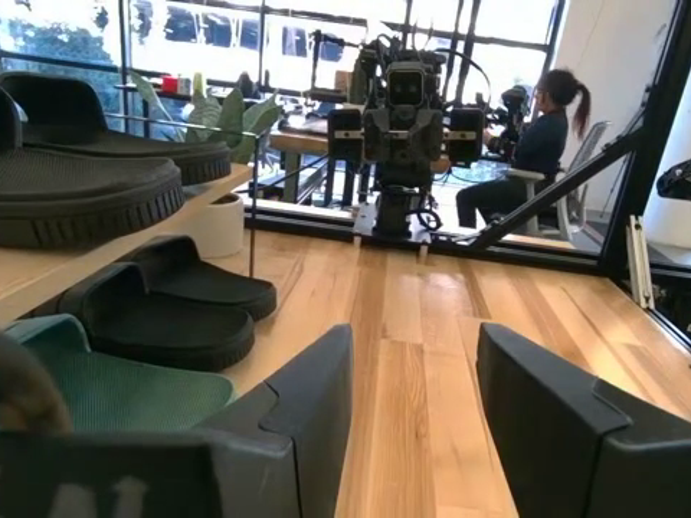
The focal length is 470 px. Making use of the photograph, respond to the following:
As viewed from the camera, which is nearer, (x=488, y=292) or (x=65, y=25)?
(x=488, y=292)

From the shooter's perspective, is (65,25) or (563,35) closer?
(563,35)

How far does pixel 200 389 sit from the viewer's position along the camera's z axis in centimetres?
35.5

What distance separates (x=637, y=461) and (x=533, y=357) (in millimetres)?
32

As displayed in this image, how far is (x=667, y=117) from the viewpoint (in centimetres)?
64.4

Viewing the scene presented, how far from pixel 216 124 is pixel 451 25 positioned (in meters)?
4.249

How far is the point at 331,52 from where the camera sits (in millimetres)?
4101

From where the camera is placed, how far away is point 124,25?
424.1cm

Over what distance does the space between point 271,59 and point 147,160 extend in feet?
14.411

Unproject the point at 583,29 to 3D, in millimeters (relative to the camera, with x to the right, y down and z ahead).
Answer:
(1925, -1857, 3630)

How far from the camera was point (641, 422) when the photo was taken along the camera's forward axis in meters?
0.058

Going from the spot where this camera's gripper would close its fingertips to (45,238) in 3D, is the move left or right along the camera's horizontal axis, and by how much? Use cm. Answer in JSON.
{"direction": "left", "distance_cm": 15.0}

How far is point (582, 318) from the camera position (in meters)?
0.582

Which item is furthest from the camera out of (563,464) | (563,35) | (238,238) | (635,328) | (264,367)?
(563,35)

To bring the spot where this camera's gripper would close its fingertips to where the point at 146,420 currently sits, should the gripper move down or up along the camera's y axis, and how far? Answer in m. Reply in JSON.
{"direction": "down", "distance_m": 0.089}

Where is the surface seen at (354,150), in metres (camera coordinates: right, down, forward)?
(0.013, -0.138, 0.593)

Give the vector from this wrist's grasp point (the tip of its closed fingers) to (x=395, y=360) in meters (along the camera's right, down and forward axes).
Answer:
(0.031, 0.078, 0.341)

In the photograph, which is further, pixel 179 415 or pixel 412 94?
pixel 412 94

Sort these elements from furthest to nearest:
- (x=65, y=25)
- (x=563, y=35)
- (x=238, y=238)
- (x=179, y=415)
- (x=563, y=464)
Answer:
(x=65, y=25), (x=563, y=35), (x=238, y=238), (x=179, y=415), (x=563, y=464)

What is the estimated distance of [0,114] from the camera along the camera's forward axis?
0.309 metres

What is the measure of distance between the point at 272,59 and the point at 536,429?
4.622 metres

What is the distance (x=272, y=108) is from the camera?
64.8cm

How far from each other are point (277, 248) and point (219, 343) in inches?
12.80

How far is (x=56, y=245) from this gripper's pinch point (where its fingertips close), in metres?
0.190

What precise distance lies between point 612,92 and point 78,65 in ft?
15.316

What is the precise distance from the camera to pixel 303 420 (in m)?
0.062

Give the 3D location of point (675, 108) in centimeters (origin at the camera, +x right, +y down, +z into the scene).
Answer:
(47.7, -21.8, 63.8)
